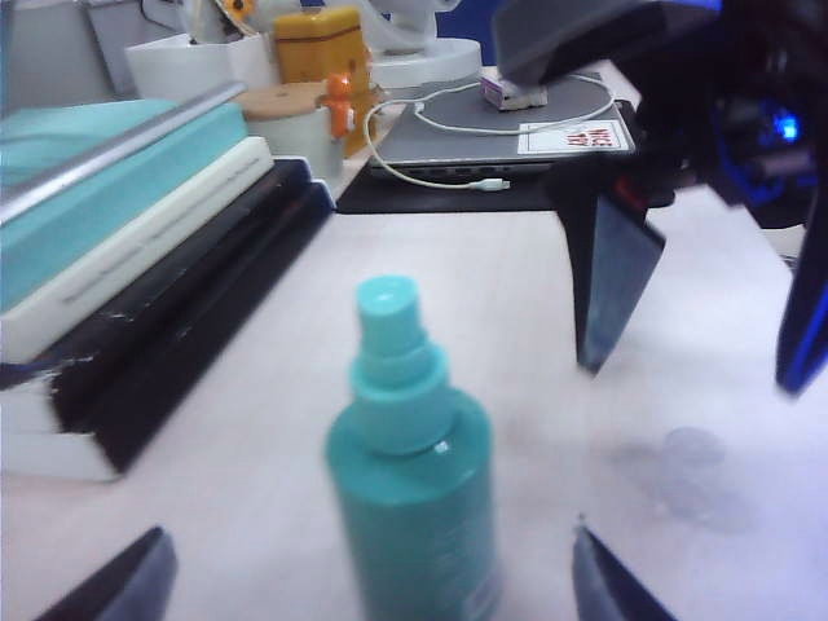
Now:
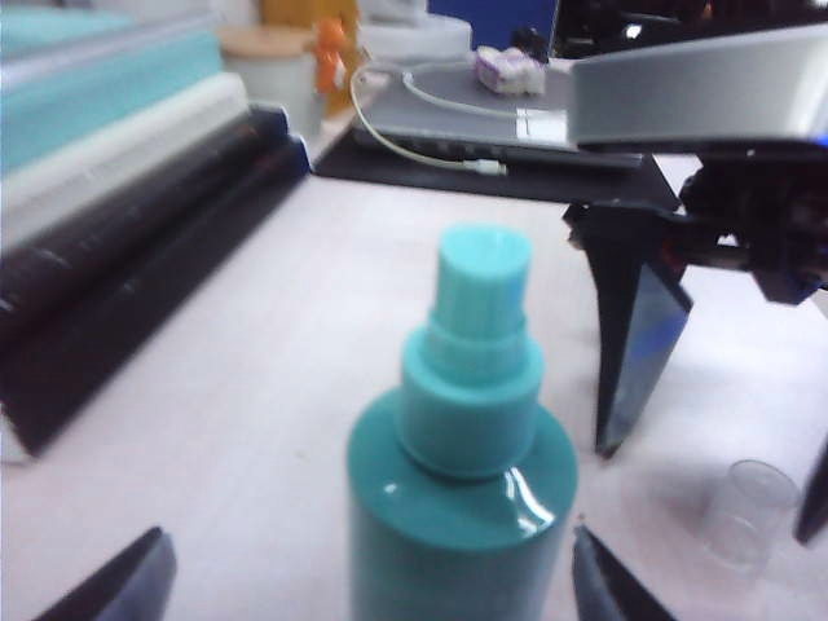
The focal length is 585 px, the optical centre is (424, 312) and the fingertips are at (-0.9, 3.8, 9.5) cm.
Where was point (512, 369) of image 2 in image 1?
[423, 371]
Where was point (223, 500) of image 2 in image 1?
[265, 499]
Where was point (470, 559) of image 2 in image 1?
[411, 510]
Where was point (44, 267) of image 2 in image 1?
[116, 325]
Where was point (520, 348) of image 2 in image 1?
[428, 354]
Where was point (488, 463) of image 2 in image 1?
[415, 441]
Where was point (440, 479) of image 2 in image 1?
[386, 457]
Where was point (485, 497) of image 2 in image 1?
[419, 465]
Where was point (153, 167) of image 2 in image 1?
[195, 231]
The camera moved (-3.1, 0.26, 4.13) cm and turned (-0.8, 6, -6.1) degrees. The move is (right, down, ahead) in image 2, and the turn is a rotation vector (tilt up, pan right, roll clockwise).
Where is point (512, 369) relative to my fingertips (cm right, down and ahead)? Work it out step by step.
In image 1: (423, 371)
Lens distortion: small
With the camera's turn undone = (423, 371) rotated by (0.8, -6, 6.1) degrees = (356, 359)
Disparity in x = 356 - 512 = -156 px
Pixels from centre = 356 - 424 = -68 px
Depth = (focal length * move right - pixels from centre * move ahead) / disparity = (585 * (-3.1) - (-68) * 4.13) / (-156) = (-1813.5 - (-280.84)) / (-156) = -1532.66 / (-156) = 9.8 cm
Right of the camera = (x - centre x) * depth / focal length = (512 - 424) * 9.8 / 585 = 1.5 cm
Down from the camera = (y - centre y) * depth / focal length = (369 - 312) * 9.8 / 585 = 1.0 cm
From the fingertips = (right, down, depth) - fingertips = (1.5, 1.0, 9.8) - (-0.9, 3.8, 9.5) = (2.4, -2.8, 0.3) cm
Between the fingers? no
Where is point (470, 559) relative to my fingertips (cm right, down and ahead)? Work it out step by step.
In image 1: (411, 510)
Lens distortion: small
With the camera's turn undone = (411, 510) rotated by (0.8, -6, 6.1) degrees = (329, 497)
Disparity in x = 329 - 470 = -141 px
Pixels from centre = 329 - 424 = -95 px
Depth = (focal length * move right - pixels from centre * move ahead) / disparity = (585 * (-3.1) - (-95) * 4.13) / (-141) = (-1813.5 - (-392.35)) / (-141) = -1421.15 / (-141) = 10.1 cm
Right of the camera = (x - centre x) * depth / focal length = (470 - 424) * 10.1 / 585 = 0.8 cm
Down from the camera = (y - centre y) * depth / focal length = (559 - 312) * 10.1 / 585 = 4.3 cm
From the fingertips = (right, down, depth) - fingertips = (0.8, 4.3, 10.1) - (-0.9, 3.8, 9.5) = (1.7, 0.5, 0.6) cm
Between the fingers? yes
